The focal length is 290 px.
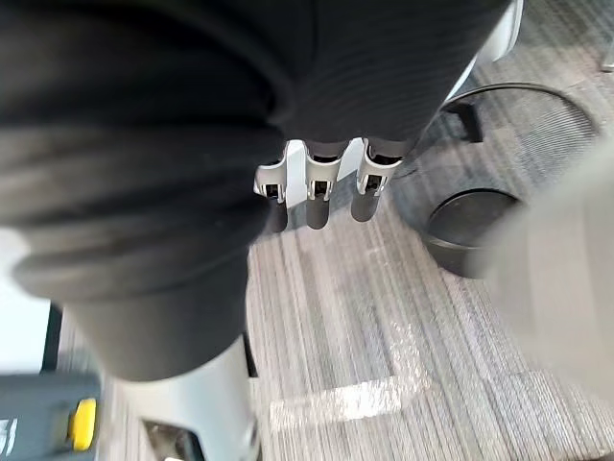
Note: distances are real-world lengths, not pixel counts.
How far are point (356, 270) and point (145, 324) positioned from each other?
0.615 m

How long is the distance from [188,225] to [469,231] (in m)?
0.608

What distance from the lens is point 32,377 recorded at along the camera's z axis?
2.534 ft

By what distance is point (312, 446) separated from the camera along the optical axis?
23.74 inches

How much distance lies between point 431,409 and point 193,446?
1.870ft

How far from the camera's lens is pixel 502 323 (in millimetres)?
495

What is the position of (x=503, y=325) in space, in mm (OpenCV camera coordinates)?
(346, 139, 495)

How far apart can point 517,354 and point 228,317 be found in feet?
1.886

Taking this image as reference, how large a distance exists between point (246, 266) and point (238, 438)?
43 millimetres

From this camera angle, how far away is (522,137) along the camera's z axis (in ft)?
1.815

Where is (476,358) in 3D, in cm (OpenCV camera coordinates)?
(30.4, 19.8, 50.1)

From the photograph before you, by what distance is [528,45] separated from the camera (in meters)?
0.589

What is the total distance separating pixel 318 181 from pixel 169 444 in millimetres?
114

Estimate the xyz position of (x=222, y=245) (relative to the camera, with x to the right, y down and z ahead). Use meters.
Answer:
(-0.016, 0.000, 0.062)

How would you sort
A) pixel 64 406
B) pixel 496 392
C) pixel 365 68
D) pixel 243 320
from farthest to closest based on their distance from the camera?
1. pixel 64 406
2. pixel 496 392
3. pixel 243 320
4. pixel 365 68

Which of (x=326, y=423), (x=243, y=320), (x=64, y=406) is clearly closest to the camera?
(x=243, y=320)

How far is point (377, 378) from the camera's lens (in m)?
0.572

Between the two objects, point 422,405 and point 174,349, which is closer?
point 174,349

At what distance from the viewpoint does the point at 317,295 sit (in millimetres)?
683

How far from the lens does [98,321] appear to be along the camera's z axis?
0.188 ft

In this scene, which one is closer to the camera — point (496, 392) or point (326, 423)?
point (496, 392)

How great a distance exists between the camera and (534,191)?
1.714 feet
